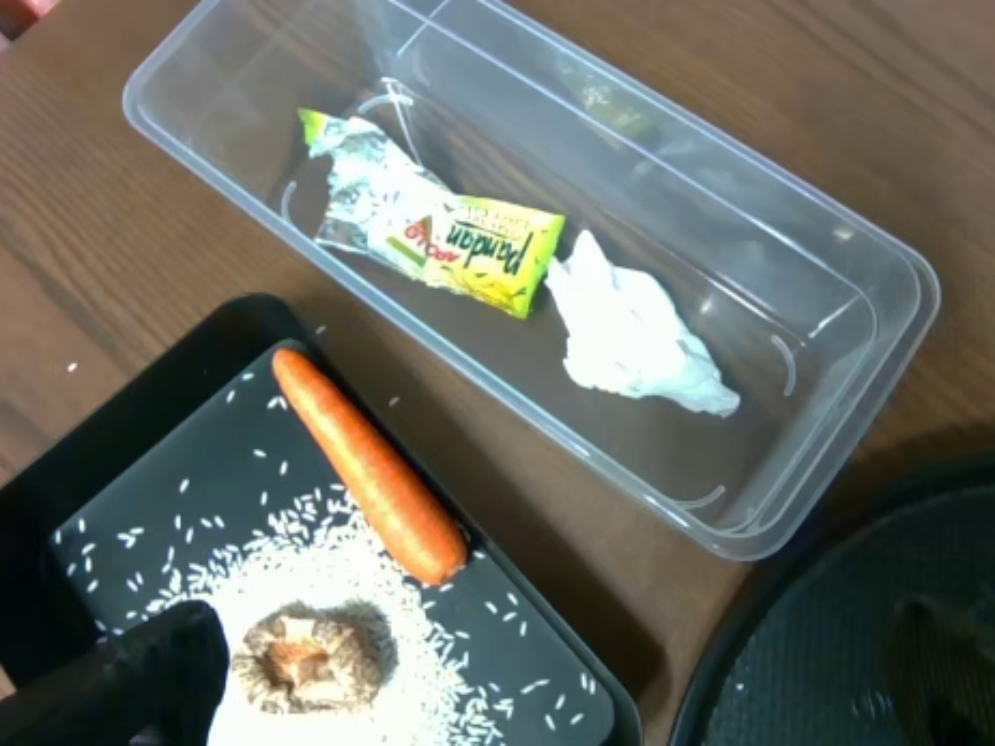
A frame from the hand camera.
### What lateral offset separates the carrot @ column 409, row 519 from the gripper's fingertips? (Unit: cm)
left by 6.5cm

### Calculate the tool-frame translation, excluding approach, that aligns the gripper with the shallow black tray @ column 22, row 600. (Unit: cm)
left by 25.0cm, down by 16.1cm

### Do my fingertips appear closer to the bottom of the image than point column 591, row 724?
no

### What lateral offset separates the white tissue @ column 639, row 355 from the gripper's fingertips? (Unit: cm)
right by 3.9cm

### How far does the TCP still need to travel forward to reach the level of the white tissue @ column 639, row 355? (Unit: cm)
22.1cm

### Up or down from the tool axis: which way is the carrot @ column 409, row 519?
down

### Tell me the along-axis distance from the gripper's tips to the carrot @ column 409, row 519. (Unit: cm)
18.4cm

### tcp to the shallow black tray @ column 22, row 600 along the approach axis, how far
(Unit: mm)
176mm

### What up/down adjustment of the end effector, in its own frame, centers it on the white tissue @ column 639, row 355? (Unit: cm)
down by 5.5cm

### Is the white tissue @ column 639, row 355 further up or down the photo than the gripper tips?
up

